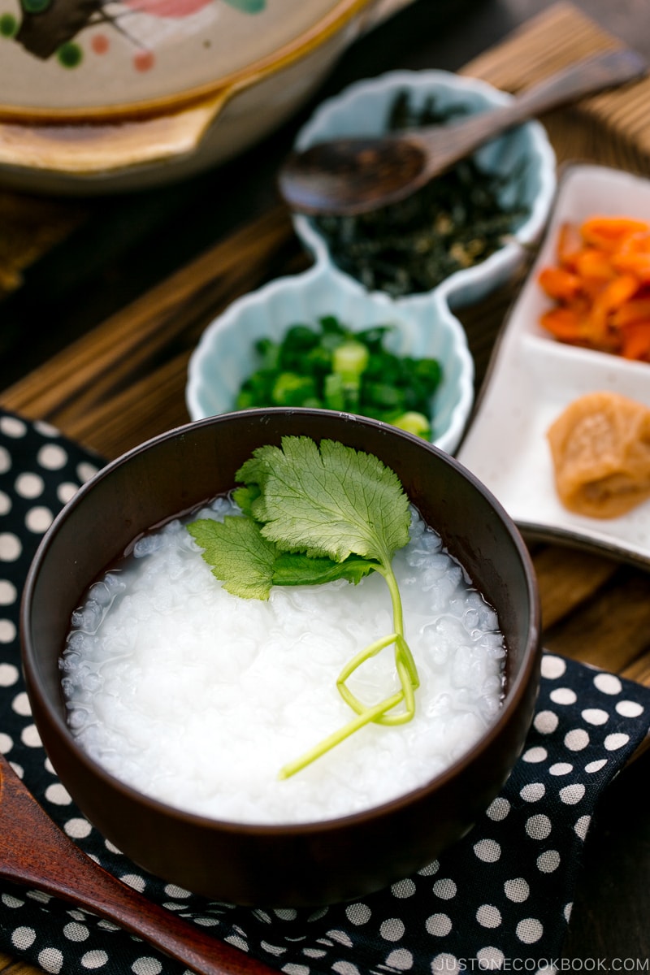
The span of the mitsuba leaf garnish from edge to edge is 1.9 inches.
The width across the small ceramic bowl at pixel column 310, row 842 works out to 4.5 inches.
